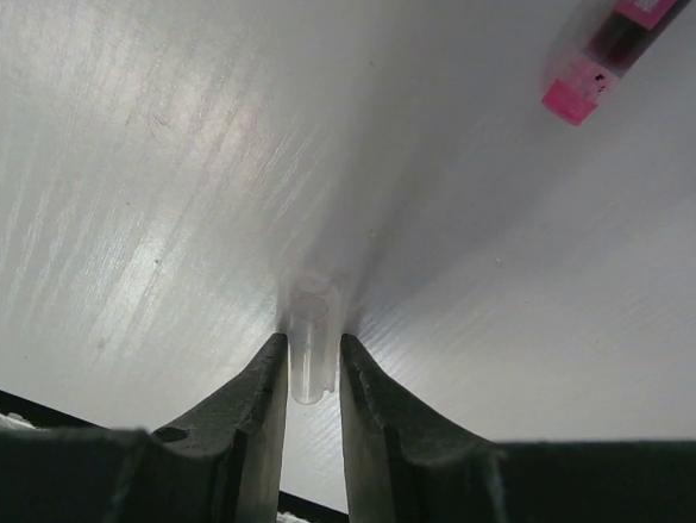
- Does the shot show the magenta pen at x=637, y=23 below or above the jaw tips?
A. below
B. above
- B. above
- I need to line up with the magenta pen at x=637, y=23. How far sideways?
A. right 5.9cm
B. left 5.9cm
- A. right 5.9cm
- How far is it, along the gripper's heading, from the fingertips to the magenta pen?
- 0.7cm
